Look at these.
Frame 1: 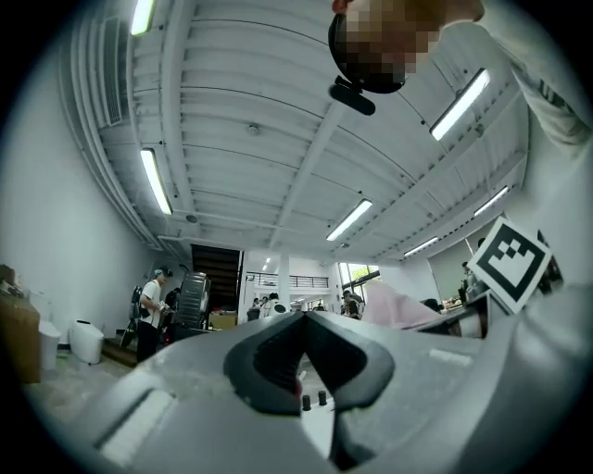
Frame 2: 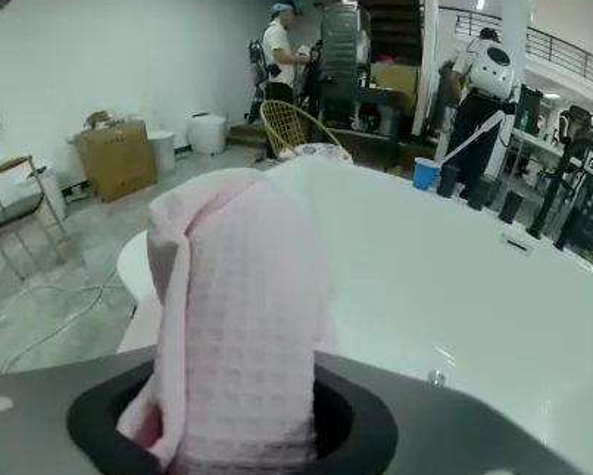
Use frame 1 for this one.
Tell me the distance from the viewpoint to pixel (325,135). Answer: Looking through the camera, pixel (325,135) is about 4.2 ft away.
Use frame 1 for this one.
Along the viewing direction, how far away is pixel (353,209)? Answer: Pixel (353,209) lies at roughly 7.0 ft from the camera.
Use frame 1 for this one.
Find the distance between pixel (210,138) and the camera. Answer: The photo places pixel (210,138) at a depth of 4.2 ft.
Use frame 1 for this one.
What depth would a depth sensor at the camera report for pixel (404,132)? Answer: From the lens, pixel (404,132) is about 4.2 ft away.
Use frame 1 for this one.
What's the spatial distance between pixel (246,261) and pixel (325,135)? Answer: The estimated distance from pixel (325,135) to pixel (246,261) is 10.1 ft.
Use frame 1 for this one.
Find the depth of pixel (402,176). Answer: Pixel (402,176) sits 6.1 ft from the camera.
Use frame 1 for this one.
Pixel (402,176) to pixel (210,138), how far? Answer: The vector from pixel (402,176) to pixel (210,138) has a length of 9.1 ft.
